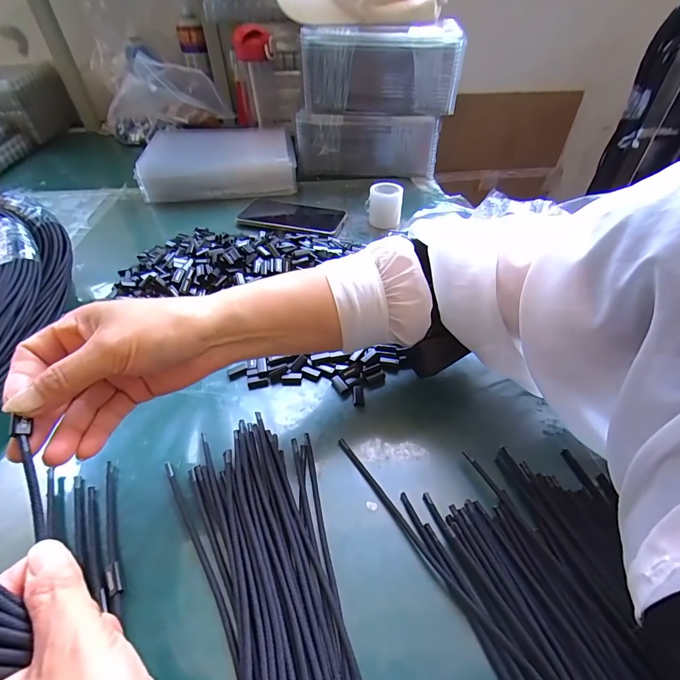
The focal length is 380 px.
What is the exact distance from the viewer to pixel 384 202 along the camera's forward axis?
1.823 feet

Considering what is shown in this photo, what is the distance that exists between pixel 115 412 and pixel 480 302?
262 millimetres

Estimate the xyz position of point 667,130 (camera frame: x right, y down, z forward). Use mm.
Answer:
(529, -340, 594)

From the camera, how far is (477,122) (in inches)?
45.38

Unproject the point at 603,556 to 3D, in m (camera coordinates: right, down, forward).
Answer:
(0.170, 0.139, 0.244)

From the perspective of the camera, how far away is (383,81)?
66.7 centimetres

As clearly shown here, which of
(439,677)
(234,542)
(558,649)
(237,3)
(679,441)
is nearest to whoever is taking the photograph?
(679,441)

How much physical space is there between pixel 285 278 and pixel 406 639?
488 millimetres

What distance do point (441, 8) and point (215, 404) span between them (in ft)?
2.499

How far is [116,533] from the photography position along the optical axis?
0.271 meters

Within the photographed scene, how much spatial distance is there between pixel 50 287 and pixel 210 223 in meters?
0.294

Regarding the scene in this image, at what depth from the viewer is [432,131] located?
2.160 feet

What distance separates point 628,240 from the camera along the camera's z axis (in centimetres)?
18.9

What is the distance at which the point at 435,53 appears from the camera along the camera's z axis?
58.1 cm

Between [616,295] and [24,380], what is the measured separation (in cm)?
32.7

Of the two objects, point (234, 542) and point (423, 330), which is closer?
point (234, 542)

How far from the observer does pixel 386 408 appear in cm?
35.2

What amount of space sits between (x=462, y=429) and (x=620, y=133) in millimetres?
721

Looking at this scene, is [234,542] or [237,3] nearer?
[234,542]

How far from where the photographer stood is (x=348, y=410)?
1.127ft

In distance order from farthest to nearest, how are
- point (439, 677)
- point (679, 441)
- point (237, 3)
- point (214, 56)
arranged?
point (214, 56) > point (237, 3) > point (439, 677) > point (679, 441)

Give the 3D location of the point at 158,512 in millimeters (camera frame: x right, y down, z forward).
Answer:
(-133, 126, 283)

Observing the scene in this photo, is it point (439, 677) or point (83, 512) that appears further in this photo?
point (439, 677)
